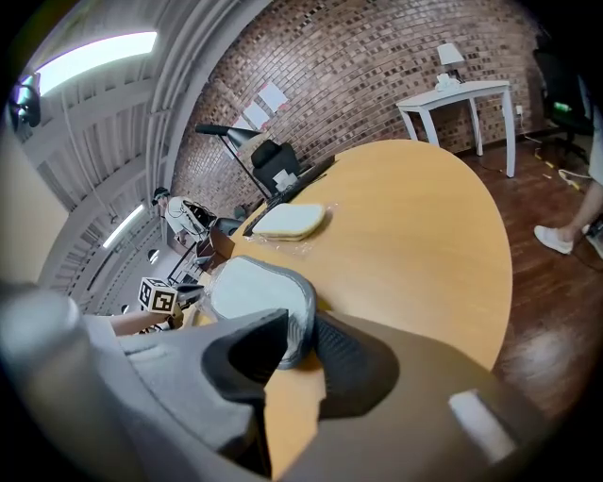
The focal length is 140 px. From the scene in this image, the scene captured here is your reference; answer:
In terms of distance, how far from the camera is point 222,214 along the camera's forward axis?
9.329ft

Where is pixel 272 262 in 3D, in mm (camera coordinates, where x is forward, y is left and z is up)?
(258, 54, -40)

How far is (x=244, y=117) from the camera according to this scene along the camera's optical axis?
51.48 inches

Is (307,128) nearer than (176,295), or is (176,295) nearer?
(176,295)

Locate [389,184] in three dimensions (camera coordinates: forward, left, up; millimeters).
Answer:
(193, -138, 89)

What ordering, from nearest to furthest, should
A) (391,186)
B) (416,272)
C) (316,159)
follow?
(416,272) → (391,186) → (316,159)

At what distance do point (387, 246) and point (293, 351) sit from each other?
127 millimetres

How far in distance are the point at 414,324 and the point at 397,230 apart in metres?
0.094

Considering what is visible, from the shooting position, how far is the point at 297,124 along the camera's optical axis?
50.27 inches

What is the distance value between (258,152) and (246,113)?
616mm

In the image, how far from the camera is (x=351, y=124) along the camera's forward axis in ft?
3.702

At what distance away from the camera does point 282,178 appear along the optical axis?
0.634 m

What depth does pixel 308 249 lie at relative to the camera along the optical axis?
8.42 inches

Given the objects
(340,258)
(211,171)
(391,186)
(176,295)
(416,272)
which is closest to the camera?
(416,272)

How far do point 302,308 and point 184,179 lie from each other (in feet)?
11.759

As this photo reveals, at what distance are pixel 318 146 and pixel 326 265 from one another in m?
1.651

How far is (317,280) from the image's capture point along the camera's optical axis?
0.523 ft

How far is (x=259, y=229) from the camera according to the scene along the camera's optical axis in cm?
34.3

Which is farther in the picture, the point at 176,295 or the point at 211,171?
the point at 211,171

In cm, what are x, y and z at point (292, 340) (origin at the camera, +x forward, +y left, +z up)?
(10.1, 0.8, -8.0)

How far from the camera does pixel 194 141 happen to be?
1.654 meters

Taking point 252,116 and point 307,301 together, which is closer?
point 307,301

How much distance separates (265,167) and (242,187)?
961 mm
